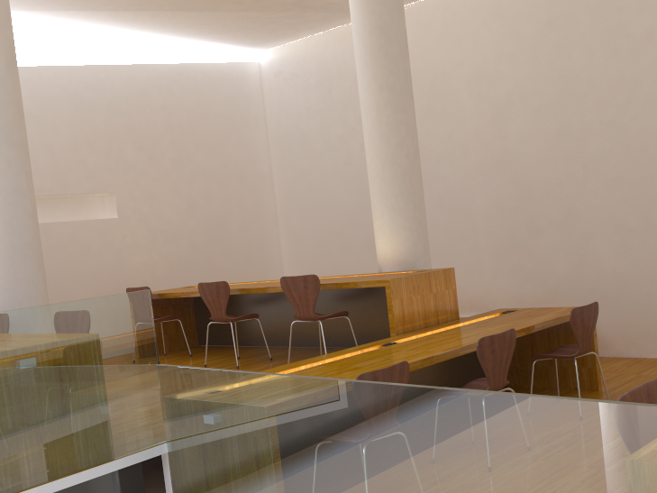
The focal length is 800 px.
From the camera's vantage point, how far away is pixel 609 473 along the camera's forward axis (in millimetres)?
2185

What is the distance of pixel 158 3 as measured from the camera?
7260 millimetres

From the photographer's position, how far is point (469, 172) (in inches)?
308

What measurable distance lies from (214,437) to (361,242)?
5.37 m

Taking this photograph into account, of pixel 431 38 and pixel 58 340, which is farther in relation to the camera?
pixel 431 38

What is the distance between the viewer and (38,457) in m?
3.38

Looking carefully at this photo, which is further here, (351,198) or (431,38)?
(351,198)

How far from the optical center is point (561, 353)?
209 inches

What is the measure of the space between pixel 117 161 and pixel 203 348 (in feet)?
6.91

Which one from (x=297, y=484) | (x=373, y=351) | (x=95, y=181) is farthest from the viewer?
(x=95, y=181)

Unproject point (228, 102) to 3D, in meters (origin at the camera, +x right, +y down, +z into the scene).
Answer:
(-1.16, -1.66, 9.27)

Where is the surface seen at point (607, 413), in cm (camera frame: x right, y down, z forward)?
(75, 45, 218)

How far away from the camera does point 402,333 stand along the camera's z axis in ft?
17.8

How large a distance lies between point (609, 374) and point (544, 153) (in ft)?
6.89

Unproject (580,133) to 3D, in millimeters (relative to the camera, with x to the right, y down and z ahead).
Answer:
(2170, -966, 7056)

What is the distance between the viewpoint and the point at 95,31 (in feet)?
26.0

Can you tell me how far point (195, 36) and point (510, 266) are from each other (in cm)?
407

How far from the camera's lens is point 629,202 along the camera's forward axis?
6.82 meters

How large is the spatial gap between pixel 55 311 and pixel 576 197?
16.4 feet

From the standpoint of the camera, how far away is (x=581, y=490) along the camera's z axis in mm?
2251

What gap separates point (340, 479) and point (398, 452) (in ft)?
1.15

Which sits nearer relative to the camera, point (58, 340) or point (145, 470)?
point (58, 340)

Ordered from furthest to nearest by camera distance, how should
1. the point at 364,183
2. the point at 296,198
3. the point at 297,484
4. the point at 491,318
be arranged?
the point at 296,198 > the point at 364,183 > the point at 491,318 > the point at 297,484
